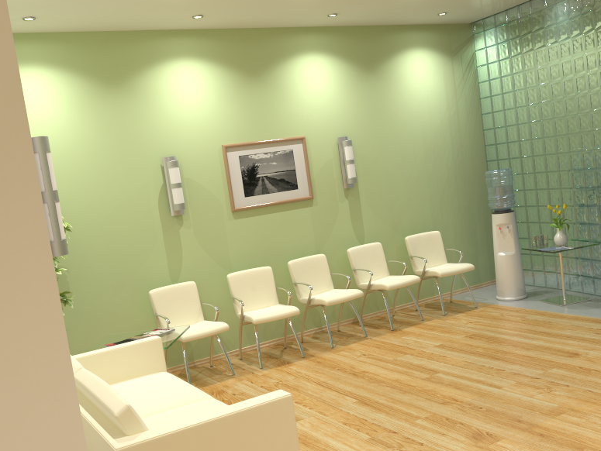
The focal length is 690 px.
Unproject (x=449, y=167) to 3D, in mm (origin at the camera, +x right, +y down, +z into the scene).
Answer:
(1858, -719, 8632)

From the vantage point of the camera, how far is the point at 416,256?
7.90m

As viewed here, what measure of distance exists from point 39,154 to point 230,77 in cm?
461

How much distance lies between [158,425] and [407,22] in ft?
19.7

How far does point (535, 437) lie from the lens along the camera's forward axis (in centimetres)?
416

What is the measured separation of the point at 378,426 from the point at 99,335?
3.05 metres

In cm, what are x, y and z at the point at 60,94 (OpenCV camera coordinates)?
(-219, -119, 631)

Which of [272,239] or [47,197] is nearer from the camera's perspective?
[47,197]

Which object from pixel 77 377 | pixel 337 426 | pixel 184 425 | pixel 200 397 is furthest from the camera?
pixel 337 426

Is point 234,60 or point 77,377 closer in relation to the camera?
point 77,377

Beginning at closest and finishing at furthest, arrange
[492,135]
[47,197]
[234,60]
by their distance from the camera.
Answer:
[47,197]
[234,60]
[492,135]

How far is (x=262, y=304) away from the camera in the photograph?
7.00 metres

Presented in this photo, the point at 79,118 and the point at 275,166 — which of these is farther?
the point at 275,166

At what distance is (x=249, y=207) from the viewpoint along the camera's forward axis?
722 centimetres

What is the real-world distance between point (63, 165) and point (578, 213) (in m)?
5.45

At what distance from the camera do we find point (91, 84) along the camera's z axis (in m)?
6.45

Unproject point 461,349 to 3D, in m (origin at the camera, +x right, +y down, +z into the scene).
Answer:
(1.47, 1.13, 6.22)

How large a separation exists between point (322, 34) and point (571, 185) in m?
3.25

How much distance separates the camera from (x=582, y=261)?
7712mm

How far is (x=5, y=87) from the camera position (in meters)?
2.28

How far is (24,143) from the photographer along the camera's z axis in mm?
2305

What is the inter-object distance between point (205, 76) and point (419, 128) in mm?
2795

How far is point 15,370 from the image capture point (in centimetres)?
228
